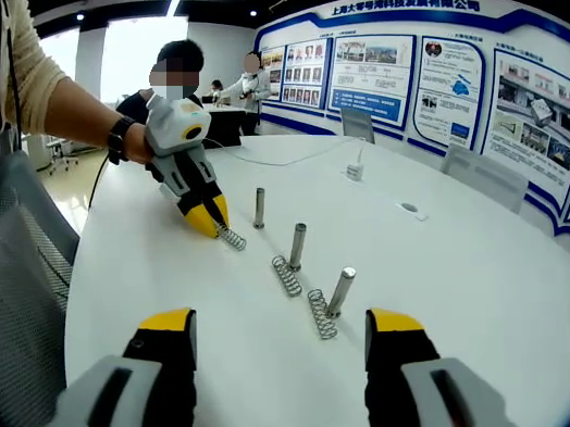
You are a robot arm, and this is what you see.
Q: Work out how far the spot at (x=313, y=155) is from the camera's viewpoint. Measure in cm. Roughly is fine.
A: About 72 cm.
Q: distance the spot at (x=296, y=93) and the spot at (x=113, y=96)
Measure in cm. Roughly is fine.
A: About 328 cm.
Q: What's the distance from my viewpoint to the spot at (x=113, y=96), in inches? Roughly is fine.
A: About 112 in.
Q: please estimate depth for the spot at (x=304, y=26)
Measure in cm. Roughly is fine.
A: About 262 cm.
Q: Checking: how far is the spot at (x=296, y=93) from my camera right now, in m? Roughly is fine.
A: About 3.19 m.
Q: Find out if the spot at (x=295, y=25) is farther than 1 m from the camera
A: Yes.
